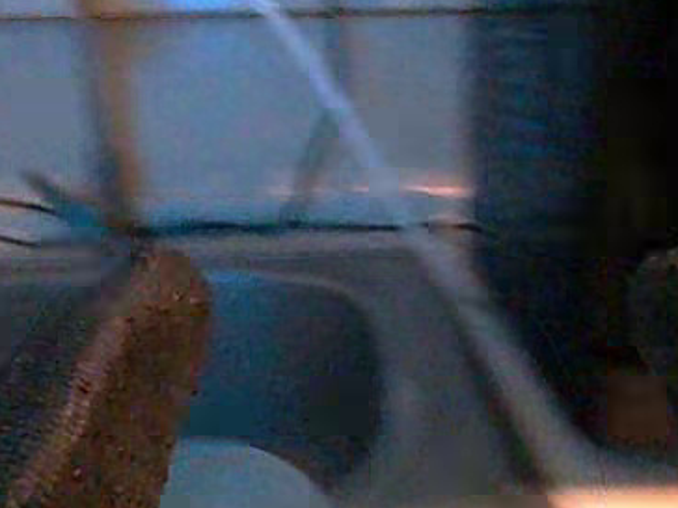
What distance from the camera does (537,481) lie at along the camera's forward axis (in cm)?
32.5

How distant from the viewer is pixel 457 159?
2.131 ft

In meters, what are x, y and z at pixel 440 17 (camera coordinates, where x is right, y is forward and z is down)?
(0.083, 0.604, -0.196)

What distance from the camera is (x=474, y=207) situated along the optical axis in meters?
0.555

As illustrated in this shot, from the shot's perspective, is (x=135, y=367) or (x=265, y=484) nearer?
(x=135, y=367)

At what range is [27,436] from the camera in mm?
63

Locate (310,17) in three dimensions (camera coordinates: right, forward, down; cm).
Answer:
(-2.4, 60.7, -19.6)

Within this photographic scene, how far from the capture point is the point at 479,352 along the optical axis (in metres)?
0.449

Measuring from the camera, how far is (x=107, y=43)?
0.610m

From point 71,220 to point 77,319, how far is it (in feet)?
2.007

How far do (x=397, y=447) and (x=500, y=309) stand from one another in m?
0.165

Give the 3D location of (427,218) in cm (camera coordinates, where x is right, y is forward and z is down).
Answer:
(7.8, 65.9, -3.2)

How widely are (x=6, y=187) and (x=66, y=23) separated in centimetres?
15.5

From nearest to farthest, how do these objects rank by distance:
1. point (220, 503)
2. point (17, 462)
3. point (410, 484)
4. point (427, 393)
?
point (17, 462), point (410, 484), point (427, 393), point (220, 503)

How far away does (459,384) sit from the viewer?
0.415 metres

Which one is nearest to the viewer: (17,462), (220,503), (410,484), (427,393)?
(17,462)

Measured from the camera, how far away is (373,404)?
1.361 ft

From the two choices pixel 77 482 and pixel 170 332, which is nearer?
pixel 77 482

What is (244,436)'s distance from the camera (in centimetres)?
60.0

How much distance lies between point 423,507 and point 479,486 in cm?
2.8

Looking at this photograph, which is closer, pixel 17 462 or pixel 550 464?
pixel 17 462

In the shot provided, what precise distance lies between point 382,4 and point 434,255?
0.209m

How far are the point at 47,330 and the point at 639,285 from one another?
0.239ft
